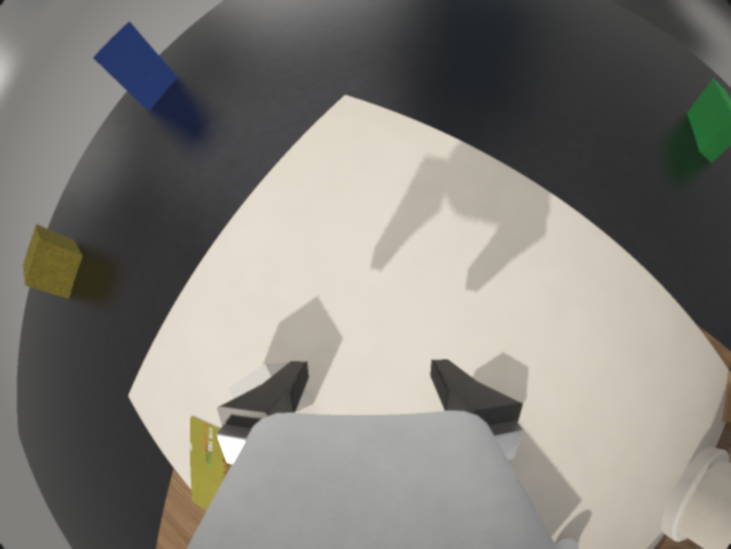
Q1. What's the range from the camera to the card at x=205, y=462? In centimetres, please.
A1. 15.9 centimetres

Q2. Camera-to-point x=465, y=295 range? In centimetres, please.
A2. 15.9 centimetres

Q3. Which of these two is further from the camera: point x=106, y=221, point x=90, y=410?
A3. point x=106, y=221

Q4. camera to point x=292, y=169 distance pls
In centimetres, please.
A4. 20.8 centimetres

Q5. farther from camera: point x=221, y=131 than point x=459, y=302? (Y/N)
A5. Y

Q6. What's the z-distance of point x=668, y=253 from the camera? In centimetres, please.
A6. 70.0 centimetres

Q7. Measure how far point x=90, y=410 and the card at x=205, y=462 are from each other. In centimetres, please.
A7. 204.8 centimetres

